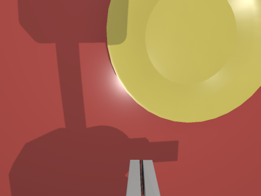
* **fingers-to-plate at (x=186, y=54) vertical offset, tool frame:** 9.1 cm up.
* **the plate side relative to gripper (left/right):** Right.
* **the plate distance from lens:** 16.6 cm.
